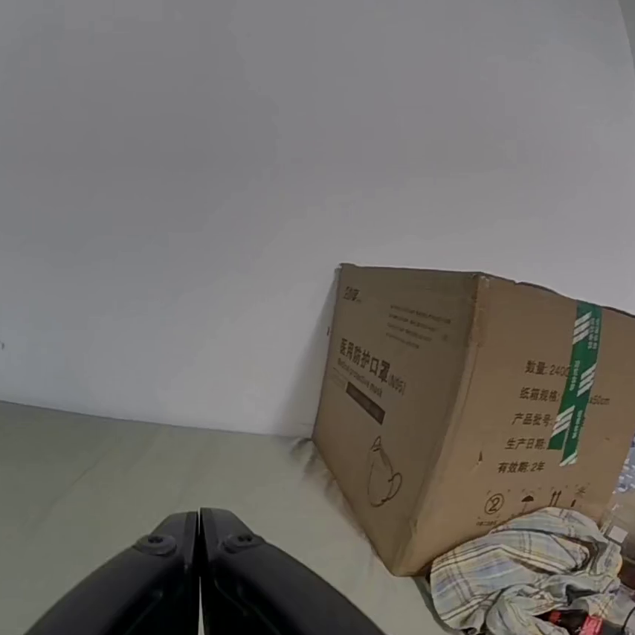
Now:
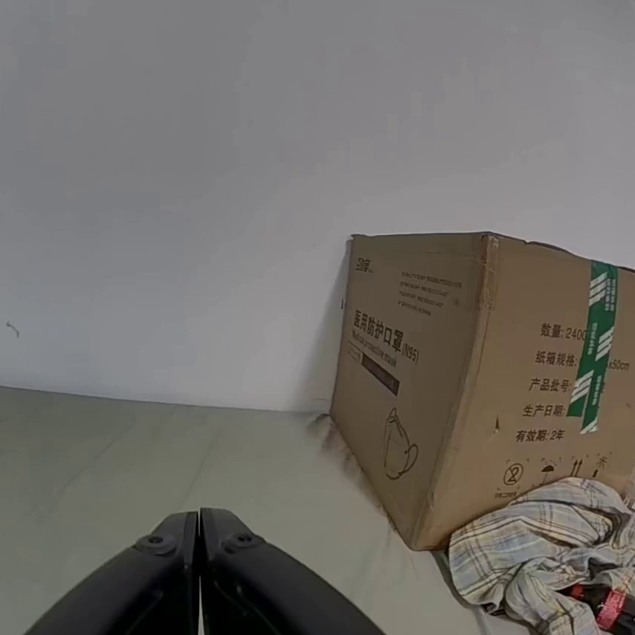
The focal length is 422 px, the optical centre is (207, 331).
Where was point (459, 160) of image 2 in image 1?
[449, 194]
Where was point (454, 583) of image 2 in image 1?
[436, 608]
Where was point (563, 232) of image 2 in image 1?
[546, 266]
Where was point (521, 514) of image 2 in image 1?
[501, 542]
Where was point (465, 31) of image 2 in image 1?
[462, 67]
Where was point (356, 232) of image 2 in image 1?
[345, 261]
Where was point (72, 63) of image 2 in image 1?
[73, 76]
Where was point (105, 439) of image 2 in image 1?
[89, 457]
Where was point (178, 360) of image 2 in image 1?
[164, 380]
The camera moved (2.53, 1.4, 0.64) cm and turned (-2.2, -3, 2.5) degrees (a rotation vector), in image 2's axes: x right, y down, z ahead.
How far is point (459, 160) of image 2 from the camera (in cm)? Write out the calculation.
In image 1: (449, 194)
Lens distortion: too large to triangulate
Depth ~ 101.8 cm
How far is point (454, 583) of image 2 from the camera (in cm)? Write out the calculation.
In image 1: (436, 608)
Lens distortion: too large to triangulate
Depth ~ 46.6 cm
